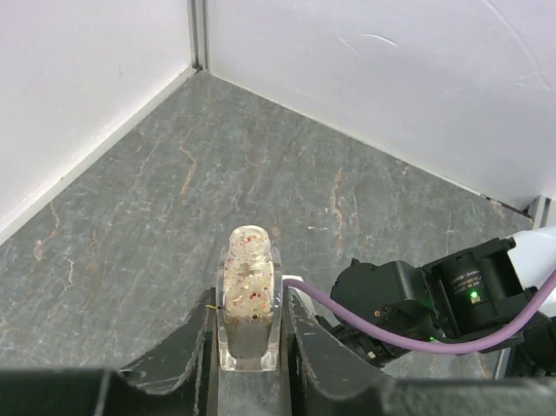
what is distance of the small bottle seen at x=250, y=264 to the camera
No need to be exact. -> Approximately 12 centimetres.
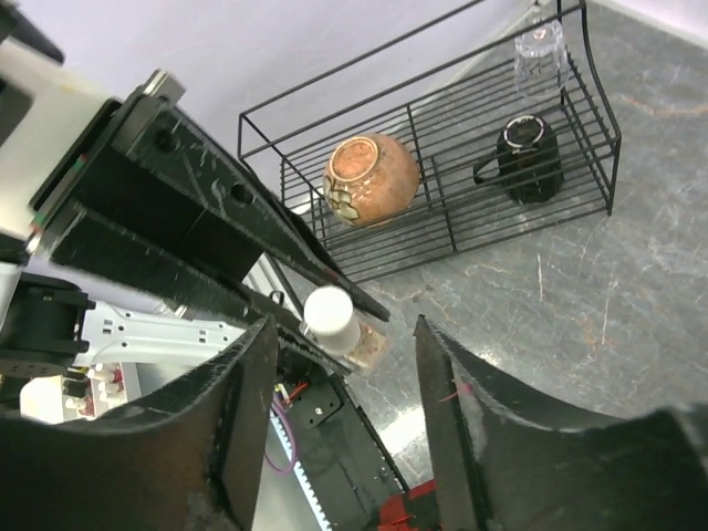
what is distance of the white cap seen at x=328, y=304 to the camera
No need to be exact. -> Approximately 14 centimetres.
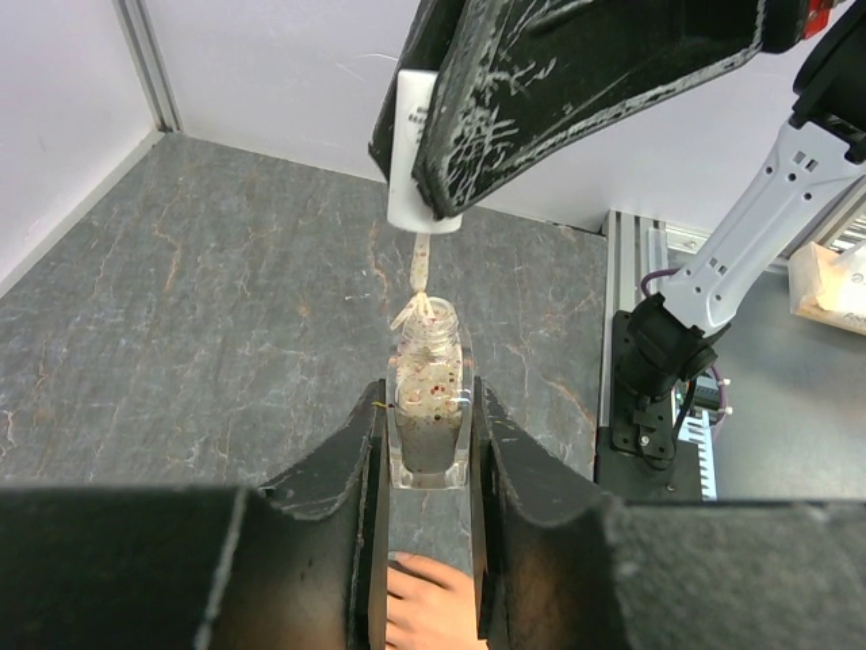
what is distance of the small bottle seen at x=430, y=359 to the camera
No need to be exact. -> Approximately 12 centimetres.
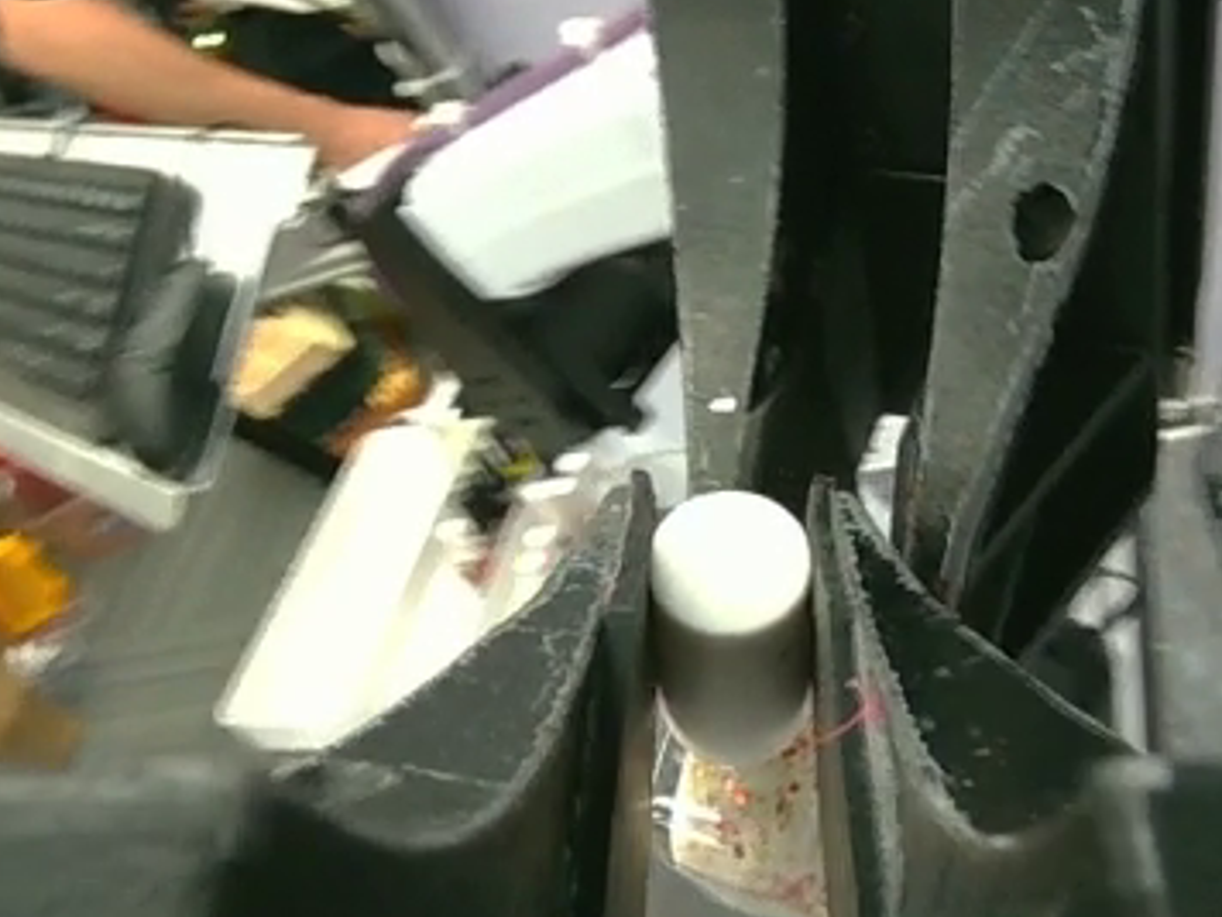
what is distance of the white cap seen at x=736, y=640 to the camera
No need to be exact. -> Approximately 12 centimetres.
